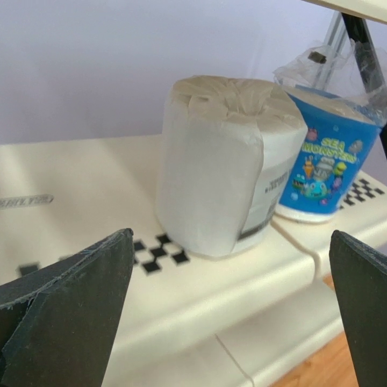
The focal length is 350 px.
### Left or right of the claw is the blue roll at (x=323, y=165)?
right

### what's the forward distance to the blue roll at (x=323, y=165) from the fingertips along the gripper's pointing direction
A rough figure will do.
~14 centimetres

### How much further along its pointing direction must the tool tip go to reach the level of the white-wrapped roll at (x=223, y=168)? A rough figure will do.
~8 centimetres

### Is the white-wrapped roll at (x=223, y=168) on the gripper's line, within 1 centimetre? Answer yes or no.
no

